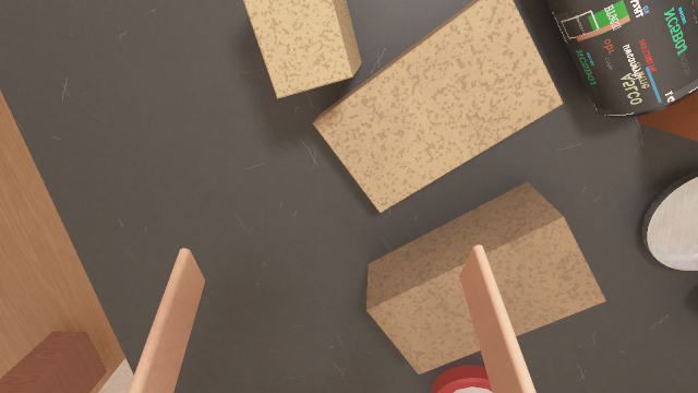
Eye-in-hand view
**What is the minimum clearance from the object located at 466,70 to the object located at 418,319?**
Roughly 59 millimetres.

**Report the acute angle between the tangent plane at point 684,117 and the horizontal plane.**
Roughly 90 degrees.

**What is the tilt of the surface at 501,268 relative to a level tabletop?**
Roughly 0 degrees.

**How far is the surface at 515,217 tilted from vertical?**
Roughly 0 degrees.

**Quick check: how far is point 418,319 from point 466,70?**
Roughly 204 millimetres.

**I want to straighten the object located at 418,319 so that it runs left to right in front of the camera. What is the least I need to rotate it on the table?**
Roughly 34 degrees.

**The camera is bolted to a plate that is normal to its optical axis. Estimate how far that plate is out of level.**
Roughly 24 degrees.

